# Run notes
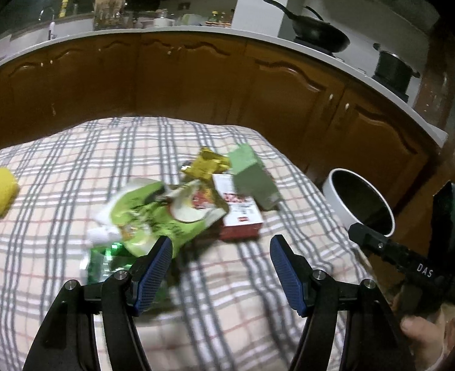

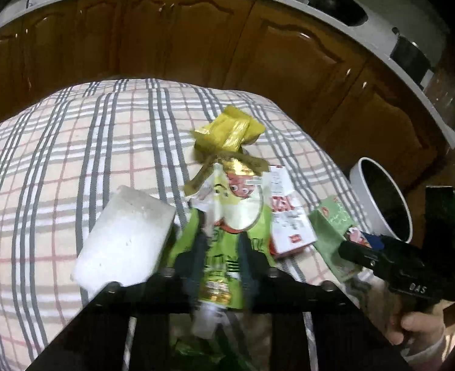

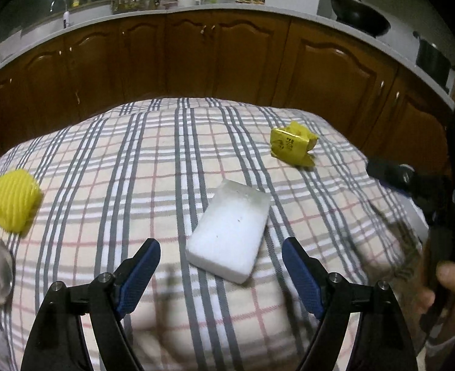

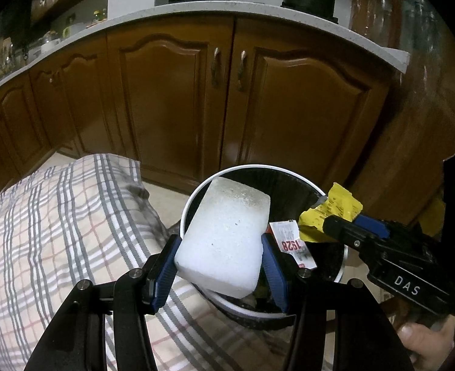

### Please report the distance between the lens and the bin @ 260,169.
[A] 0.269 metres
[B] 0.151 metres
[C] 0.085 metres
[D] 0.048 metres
A

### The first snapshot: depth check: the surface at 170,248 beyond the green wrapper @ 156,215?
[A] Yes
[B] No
B

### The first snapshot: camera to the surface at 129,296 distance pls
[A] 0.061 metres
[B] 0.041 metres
A

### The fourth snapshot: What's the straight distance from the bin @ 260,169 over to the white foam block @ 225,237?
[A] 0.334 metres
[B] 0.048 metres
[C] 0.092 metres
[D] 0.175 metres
D

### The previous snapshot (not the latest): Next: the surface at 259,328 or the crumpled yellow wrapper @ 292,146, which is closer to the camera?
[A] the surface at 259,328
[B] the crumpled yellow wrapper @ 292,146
A

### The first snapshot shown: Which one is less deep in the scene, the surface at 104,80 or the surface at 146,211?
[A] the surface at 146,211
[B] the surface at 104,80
A

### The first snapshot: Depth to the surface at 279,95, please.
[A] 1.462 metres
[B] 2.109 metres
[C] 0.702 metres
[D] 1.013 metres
C

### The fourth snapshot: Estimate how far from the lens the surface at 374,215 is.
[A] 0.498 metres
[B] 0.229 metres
A

